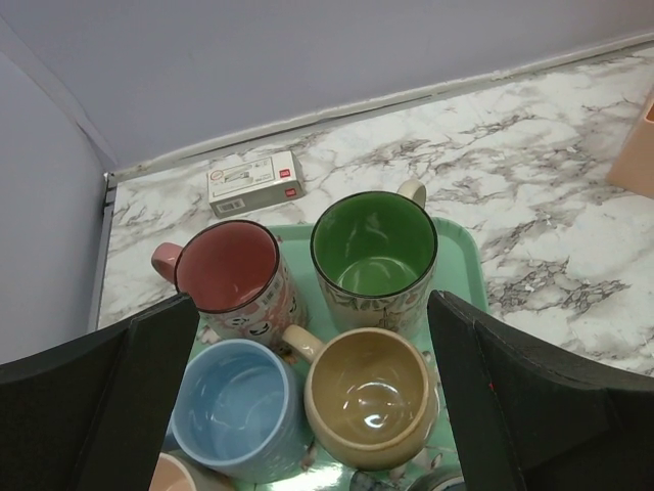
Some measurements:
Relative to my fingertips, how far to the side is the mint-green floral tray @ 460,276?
141 millimetres to the right

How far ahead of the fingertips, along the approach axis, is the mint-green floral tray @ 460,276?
160 millimetres

